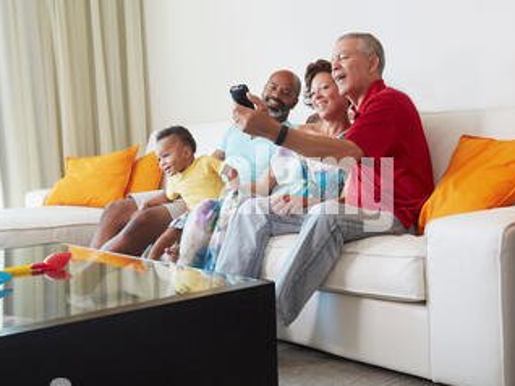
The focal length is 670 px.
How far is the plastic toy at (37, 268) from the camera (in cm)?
186.9
